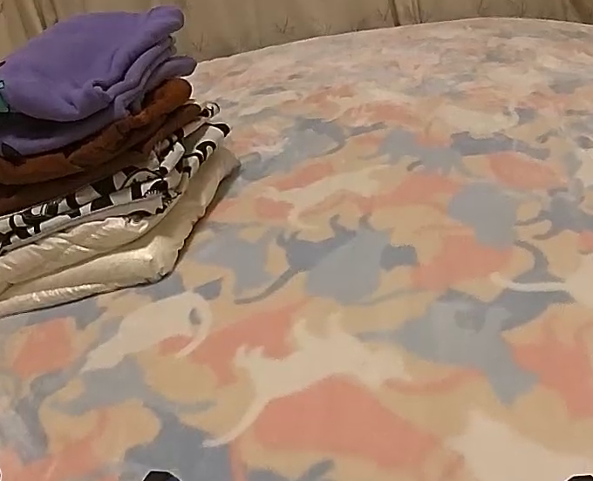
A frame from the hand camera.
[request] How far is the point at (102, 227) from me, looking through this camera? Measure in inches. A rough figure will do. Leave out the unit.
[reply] 28
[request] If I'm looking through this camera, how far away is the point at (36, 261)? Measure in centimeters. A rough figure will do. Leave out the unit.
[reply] 73
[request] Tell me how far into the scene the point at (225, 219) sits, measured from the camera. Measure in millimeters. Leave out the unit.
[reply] 827
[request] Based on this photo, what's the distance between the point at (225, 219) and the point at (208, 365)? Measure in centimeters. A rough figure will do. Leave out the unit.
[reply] 30
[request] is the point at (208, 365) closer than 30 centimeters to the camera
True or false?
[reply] False.
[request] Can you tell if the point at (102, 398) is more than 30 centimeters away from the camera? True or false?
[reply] True.
